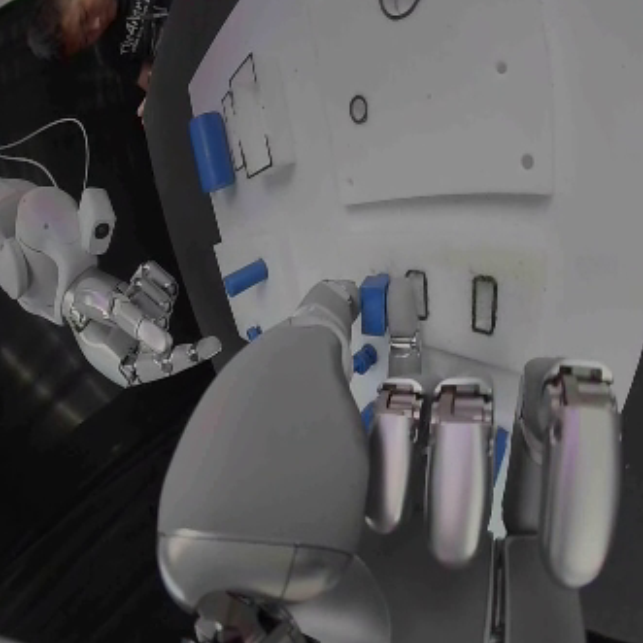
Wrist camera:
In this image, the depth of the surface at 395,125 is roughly 4.3 inches.
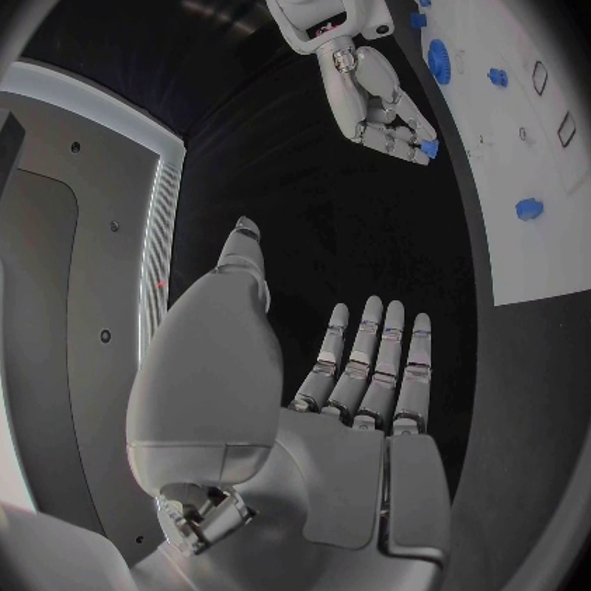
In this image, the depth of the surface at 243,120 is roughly 40.3 inches.
